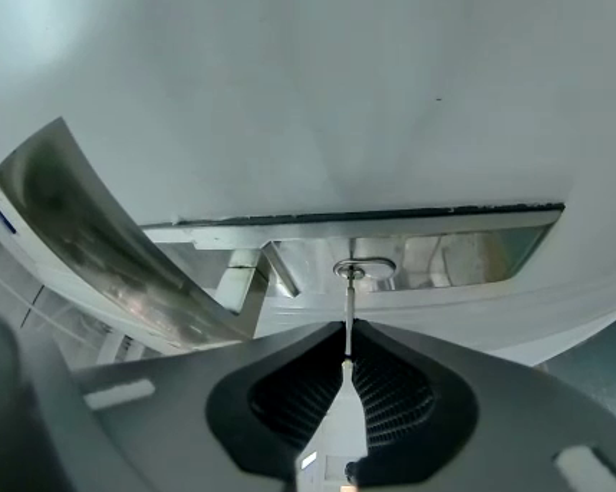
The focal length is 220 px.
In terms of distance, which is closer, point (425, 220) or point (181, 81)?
point (181, 81)

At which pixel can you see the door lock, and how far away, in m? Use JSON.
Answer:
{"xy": [351, 270], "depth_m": 0.150}

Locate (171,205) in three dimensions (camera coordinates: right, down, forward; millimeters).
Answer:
(-94, -25, 139)

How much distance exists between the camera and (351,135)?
0.085 metres

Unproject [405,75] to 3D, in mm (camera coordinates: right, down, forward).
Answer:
(34, -64, 61)

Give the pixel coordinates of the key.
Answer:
(349, 320)

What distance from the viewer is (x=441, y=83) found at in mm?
60

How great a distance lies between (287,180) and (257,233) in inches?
1.75

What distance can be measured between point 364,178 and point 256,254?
0.096 m

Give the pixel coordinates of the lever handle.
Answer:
(105, 240)

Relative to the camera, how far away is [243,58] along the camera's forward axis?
67 millimetres

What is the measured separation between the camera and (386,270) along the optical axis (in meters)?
0.147

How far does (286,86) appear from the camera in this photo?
0.074m

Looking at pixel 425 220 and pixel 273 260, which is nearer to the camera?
pixel 425 220

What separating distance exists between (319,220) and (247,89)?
0.248ft

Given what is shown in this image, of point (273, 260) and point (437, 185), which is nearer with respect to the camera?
point (437, 185)

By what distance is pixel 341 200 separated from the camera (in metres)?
0.112

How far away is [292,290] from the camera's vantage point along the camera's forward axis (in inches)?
6.89

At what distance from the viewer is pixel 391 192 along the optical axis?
0.103m

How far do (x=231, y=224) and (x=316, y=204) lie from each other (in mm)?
59
